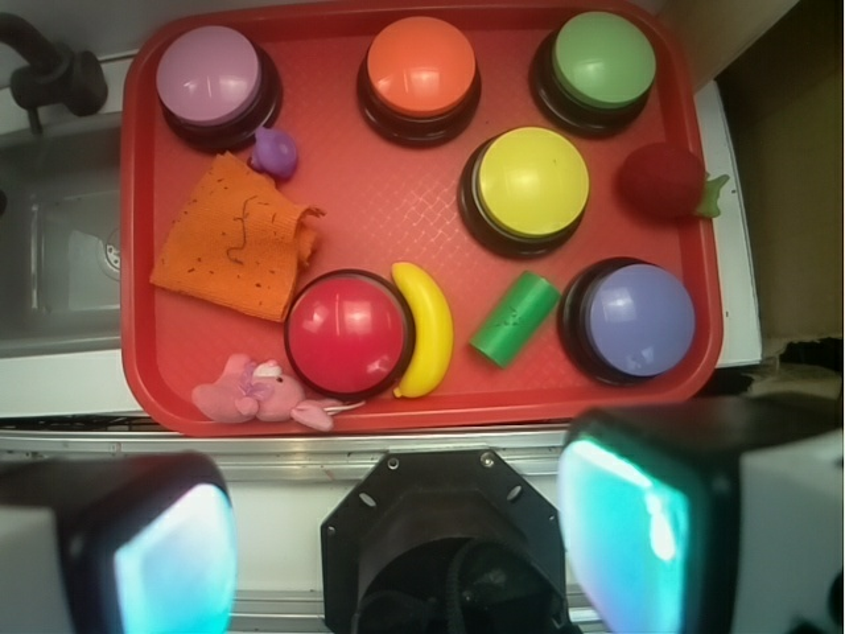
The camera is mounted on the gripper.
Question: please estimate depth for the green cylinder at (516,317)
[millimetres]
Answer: 272 mm

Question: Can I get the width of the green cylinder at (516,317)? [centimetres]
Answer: 2.9 cm

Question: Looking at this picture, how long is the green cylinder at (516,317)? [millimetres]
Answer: 62 mm

